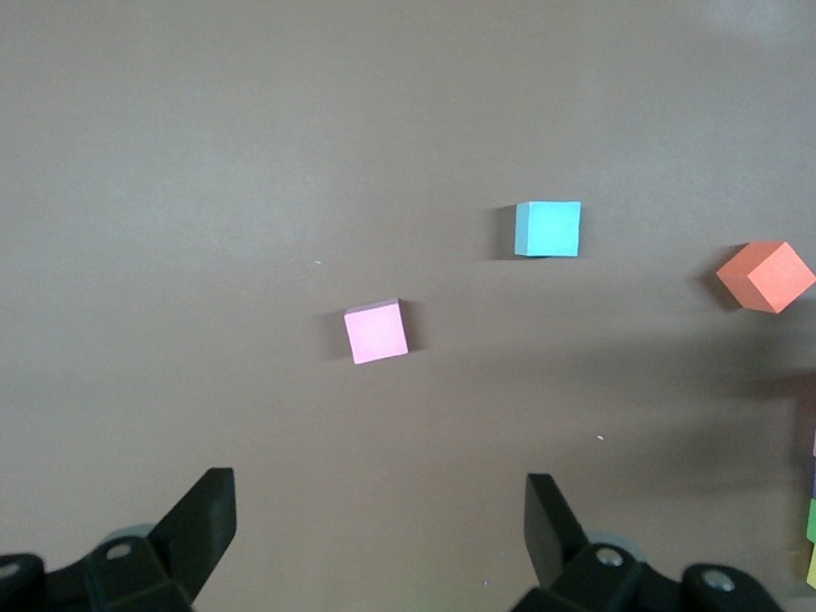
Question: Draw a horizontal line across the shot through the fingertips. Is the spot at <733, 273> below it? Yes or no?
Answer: No.

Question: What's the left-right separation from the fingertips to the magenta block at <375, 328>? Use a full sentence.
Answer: Taken left-right from the claw, the magenta block at <375, 328> is located 0.032 m to the left.

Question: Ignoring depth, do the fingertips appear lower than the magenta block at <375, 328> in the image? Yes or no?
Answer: Yes.

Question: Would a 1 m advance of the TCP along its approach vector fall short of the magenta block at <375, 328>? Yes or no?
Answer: No

